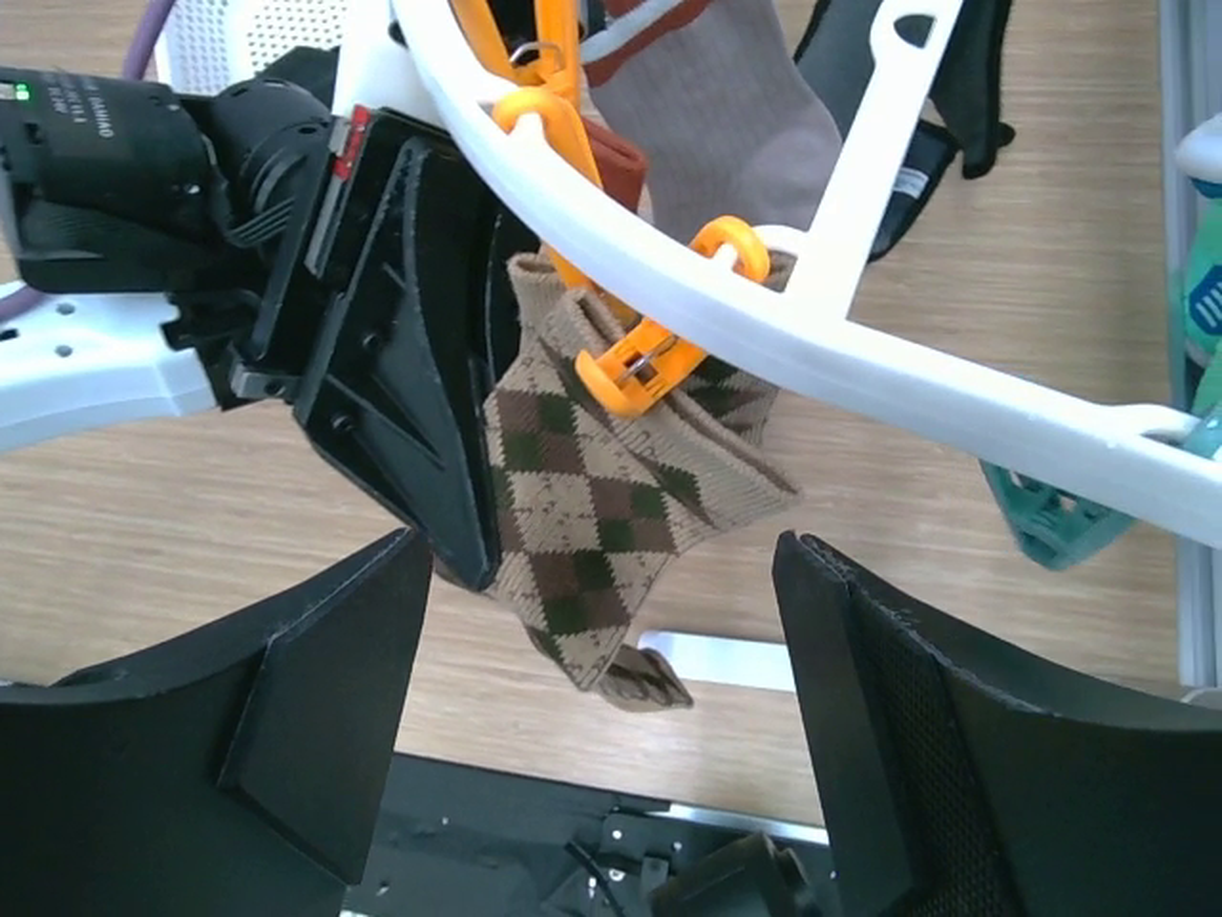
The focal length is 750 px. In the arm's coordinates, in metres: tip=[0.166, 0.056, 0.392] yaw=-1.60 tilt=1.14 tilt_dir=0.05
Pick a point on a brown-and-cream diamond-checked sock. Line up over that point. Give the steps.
Brown-and-cream diamond-checked sock: at (604, 497)
Where the gripper would land: (642, 582)
Gap right in the image ≈ -0.010 m
Gap up in the image ≈ 0.024 m
Image right, in the arm's axes = (cos(yaw), sin(yaw)) = (cos(-1.60), sin(-1.60)) = (-0.029, -1.000)
Image up, in the arm's axes = (-sin(yaw), cos(yaw)) = (1.000, -0.029)
Move = gap right × image right + gap up × image up = -0.010 × (-0.029, -1.000) + 0.024 × (1.000, -0.029) = (0.024, 0.009) m
New position = tip + move = (0.166, 0.056) + (0.024, 0.009) = (0.190, 0.065) m
Distance to move = √(0.024² + 0.009²) = 0.026 m
Lined up to begin with (within 0.02 m)? 0.026 ≥ 0.02, so no
